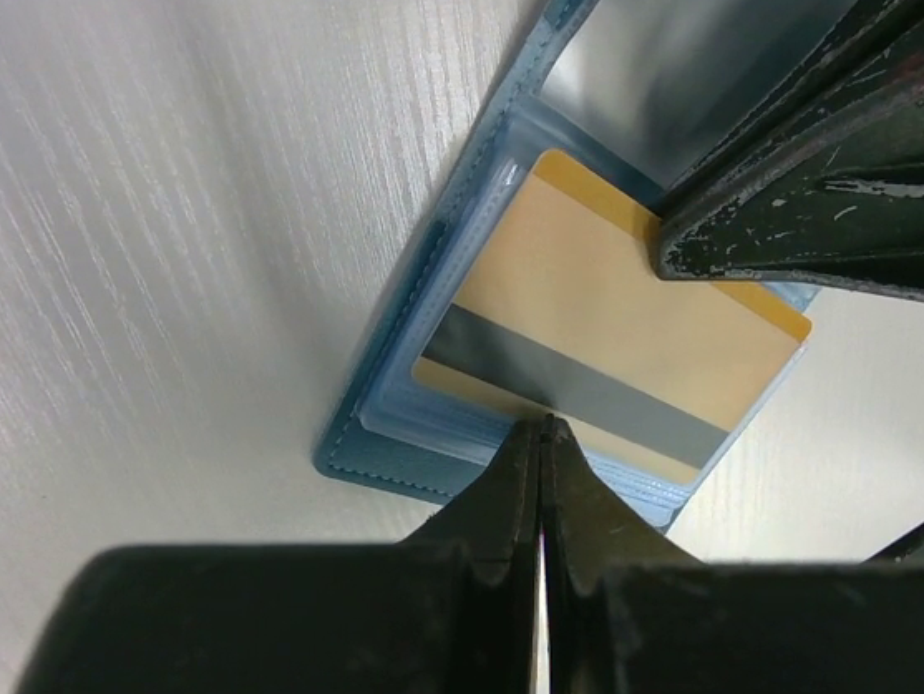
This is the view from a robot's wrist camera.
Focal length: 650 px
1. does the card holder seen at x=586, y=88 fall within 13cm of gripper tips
Yep.
